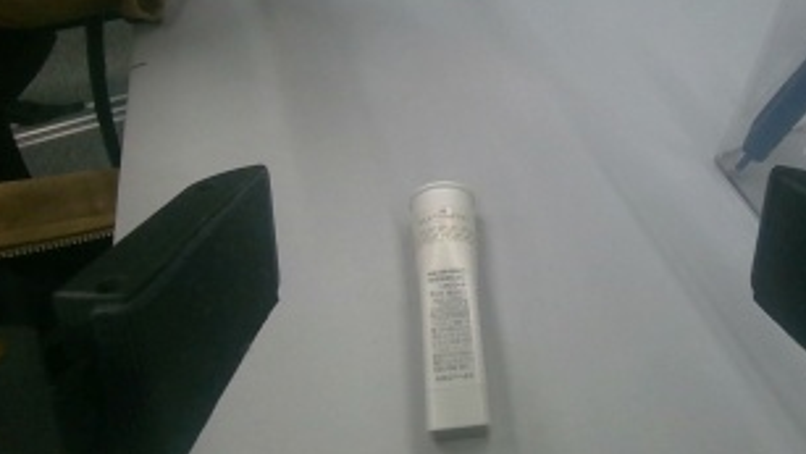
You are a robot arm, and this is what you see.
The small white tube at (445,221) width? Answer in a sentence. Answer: The real-world width of the small white tube at (445,221) is close to 1.9 centimetres.
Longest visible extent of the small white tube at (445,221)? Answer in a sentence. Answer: The longest visible dimension of the small white tube at (445,221) is 8.9 centimetres.
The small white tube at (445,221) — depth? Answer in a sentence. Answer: The depth of the small white tube at (445,221) is 21.2 centimetres.
